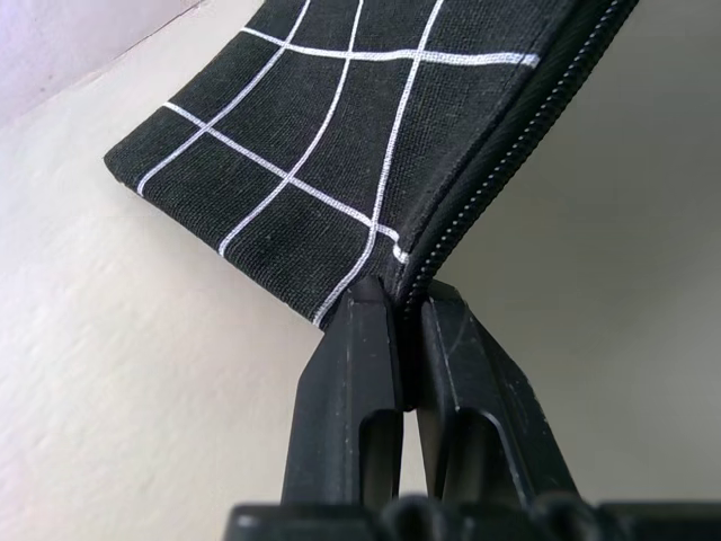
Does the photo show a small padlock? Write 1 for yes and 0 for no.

0

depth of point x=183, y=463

129 millimeters.

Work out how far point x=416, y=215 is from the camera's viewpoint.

87 millimeters.

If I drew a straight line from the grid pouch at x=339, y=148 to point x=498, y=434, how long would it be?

88 millimeters.

